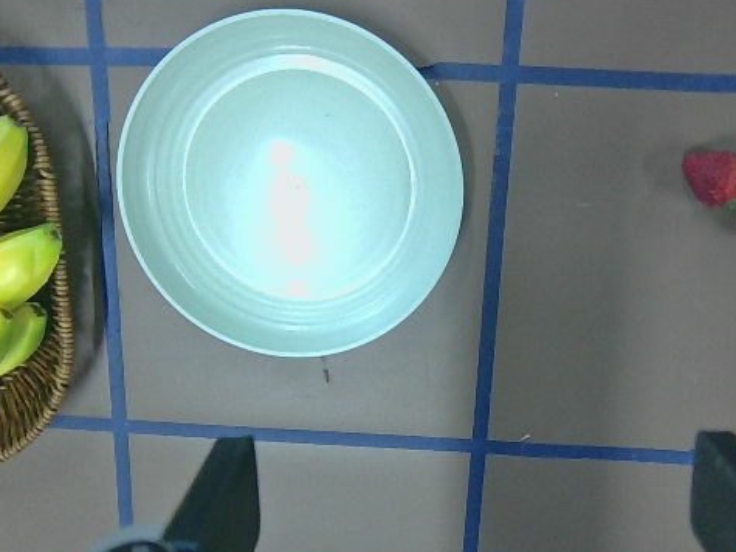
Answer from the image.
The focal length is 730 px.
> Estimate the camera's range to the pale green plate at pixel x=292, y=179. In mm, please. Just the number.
432
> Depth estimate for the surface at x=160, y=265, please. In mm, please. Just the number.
438
